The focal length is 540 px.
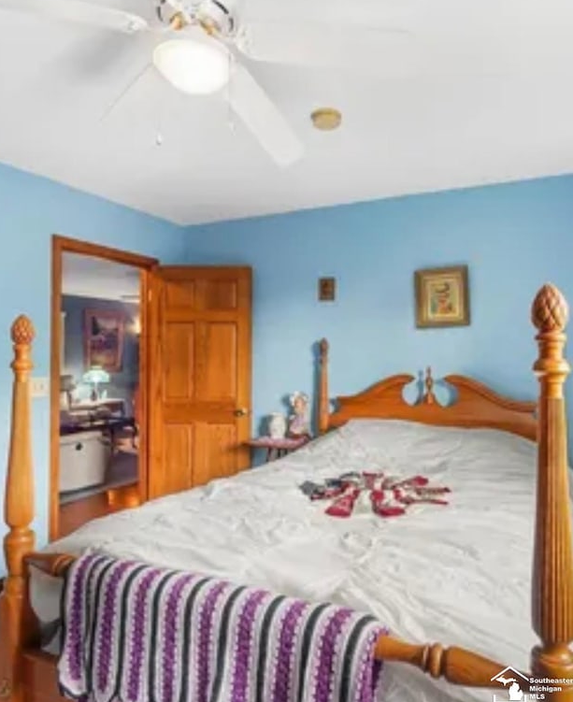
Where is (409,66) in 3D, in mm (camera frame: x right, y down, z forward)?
(462, -1065, 2025)

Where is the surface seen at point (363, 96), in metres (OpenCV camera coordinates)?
(0.32, -1.06, 2.27)

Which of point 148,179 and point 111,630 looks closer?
point 111,630

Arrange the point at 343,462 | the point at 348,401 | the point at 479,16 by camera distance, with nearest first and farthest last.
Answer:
the point at 479,16 → the point at 343,462 → the point at 348,401

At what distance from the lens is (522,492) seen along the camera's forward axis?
2.31m

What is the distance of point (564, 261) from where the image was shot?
3.18 m

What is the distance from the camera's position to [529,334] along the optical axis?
3.24m

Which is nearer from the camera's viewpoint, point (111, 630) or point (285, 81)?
point (111, 630)

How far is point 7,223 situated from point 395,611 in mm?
2915

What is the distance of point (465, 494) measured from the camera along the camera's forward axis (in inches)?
91.0

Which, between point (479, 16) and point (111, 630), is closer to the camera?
point (111, 630)

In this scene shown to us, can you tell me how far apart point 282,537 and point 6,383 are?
2124 millimetres

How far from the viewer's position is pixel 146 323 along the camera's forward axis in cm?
416

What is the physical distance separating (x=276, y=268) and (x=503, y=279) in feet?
5.20

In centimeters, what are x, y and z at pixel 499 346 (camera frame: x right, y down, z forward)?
(130, -3, 332)

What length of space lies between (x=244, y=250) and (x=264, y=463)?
5.27 ft

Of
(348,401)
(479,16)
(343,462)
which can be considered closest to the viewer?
(479,16)

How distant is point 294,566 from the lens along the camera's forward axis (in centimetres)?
145

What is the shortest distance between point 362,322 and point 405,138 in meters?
1.34

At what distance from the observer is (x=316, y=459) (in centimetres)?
306

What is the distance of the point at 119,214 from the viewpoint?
3807mm

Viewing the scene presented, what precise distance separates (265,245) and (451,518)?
2.67 metres

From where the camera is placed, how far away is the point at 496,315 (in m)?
3.34
